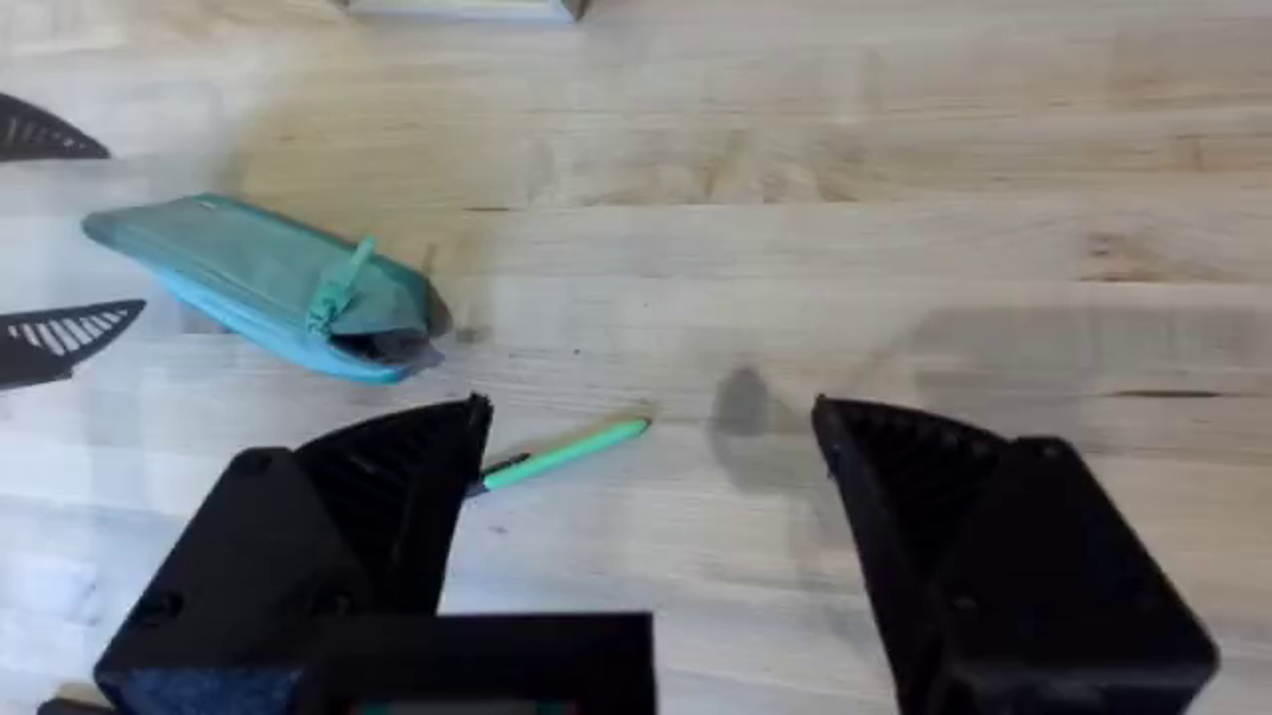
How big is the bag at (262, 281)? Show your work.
Physical size ≈ 21.4 cm
Edges: (84, 229), (427, 329)
Apparent size = sqrt((427 - 84)^2 + (329 - 229)^2) = 357 px
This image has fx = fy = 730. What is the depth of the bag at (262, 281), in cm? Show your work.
Depth = focal length * physical size / apparent size = 730 * 21.4 / 357 = 43.8 cm
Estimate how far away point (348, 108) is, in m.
0.522
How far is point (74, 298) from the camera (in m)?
0.589
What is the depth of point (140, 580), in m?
0.560
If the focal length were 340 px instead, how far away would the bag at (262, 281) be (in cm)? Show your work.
Depth = focal length * physical size / apparent size = 340 * 21.4 / 357 = 20.4 cm
